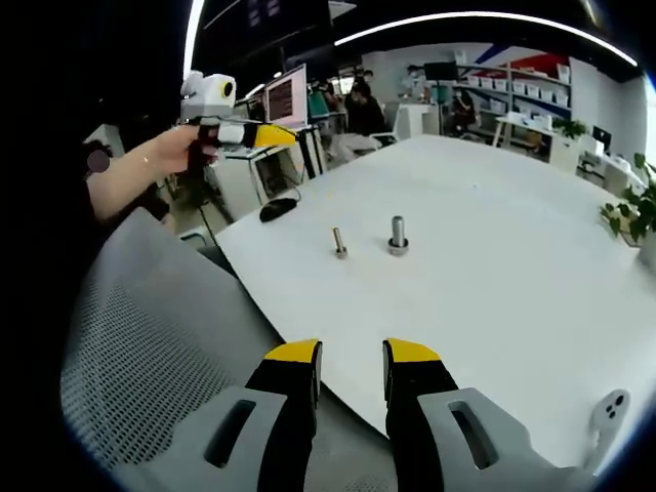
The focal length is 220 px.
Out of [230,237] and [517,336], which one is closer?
[517,336]

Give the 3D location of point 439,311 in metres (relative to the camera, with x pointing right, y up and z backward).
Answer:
(0.134, -0.090, -0.269)

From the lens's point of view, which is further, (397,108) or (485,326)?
(397,108)

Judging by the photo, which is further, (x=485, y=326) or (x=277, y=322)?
(x=277, y=322)

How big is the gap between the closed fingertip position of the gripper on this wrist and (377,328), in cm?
15.6

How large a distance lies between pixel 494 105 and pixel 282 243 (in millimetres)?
5753

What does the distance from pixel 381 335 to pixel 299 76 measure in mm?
847

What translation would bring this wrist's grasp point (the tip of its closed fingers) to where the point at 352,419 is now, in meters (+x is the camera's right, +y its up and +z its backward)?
(0.000, -0.136, -0.055)

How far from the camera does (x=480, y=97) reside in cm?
347.3

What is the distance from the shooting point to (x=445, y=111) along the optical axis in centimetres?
361.7

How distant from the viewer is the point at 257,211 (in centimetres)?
62.0

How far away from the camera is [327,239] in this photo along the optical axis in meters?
0.445

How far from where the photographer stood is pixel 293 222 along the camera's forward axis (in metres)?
0.523

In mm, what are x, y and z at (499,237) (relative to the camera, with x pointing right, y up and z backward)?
(315, 17, -352)

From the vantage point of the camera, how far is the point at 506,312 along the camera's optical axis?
0.768 feet

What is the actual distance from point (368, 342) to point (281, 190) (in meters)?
2.662

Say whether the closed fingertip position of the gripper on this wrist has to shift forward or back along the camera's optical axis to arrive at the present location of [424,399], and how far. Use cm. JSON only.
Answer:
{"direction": "back", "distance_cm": 7.2}

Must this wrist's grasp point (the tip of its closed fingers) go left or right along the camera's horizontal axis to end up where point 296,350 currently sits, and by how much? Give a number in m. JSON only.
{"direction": "left", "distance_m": 0.032}

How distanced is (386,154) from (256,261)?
27.31 inches

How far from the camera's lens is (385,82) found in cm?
412.8

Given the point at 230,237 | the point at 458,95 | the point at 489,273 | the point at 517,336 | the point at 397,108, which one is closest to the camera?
the point at 517,336

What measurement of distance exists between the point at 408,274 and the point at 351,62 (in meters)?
5.592

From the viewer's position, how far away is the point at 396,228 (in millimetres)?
345

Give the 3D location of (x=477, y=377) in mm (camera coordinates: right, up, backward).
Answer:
(158, -154, -182)

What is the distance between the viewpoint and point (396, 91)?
416.9cm

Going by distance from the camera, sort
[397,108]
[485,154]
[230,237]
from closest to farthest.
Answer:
[230,237], [485,154], [397,108]

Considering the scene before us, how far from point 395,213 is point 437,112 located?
4254 mm
